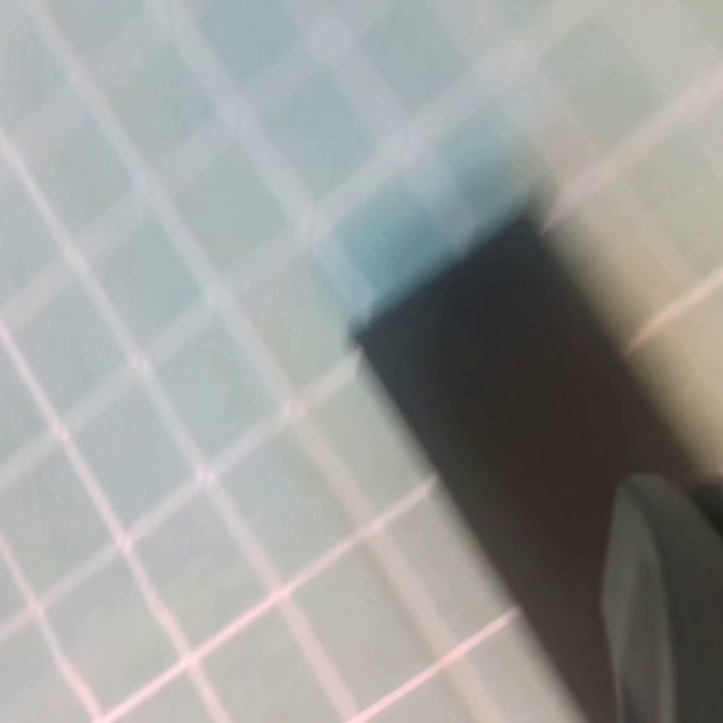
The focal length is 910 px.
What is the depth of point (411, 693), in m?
0.326
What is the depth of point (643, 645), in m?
0.054
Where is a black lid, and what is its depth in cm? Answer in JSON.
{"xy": [518, 407], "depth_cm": 30.3}
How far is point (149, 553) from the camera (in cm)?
35.4
